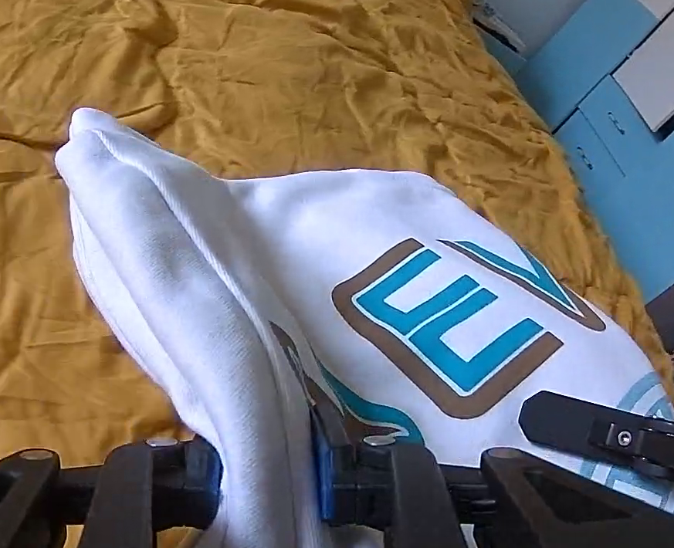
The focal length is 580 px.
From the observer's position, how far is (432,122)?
2.285ft

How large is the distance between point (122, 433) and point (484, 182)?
0.520 m

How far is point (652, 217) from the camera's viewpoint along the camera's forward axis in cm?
163.2

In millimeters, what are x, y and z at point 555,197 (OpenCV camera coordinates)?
(327, -112, 813)

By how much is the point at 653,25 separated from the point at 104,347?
2129 millimetres

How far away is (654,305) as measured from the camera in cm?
162.1

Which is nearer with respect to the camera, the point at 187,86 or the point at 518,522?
the point at 518,522

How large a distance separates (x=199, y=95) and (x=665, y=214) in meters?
1.627

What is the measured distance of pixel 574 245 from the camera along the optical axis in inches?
28.50

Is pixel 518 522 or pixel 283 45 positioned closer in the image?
pixel 518 522

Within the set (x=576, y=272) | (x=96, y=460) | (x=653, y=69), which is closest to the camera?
(x=96, y=460)

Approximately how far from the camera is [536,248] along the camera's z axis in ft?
2.065

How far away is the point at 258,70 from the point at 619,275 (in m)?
0.592

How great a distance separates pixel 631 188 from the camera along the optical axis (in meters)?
1.717

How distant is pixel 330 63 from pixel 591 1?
1966mm

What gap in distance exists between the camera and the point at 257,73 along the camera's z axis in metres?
0.494

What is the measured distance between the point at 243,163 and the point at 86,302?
181 mm

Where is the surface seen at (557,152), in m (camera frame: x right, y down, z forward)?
(0.382, -0.207, 0.927)

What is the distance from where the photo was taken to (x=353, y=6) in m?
0.776

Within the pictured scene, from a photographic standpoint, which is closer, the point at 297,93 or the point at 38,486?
the point at 38,486

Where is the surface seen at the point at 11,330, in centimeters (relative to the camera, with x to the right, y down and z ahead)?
(-15.1, 2.7, 23.9)

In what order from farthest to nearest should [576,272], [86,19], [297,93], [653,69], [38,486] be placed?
[653,69]
[576,272]
[297,93]
[86,19]
[38,486]

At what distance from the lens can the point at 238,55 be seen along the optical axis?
498mm
